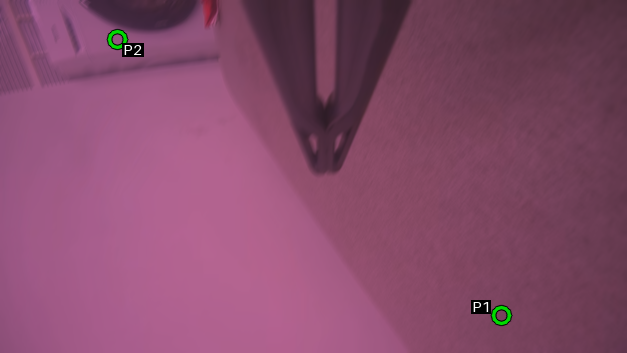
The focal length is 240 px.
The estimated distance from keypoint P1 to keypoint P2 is 138 cm.
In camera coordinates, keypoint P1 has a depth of 19 cm.
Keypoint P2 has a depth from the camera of 92 cm.
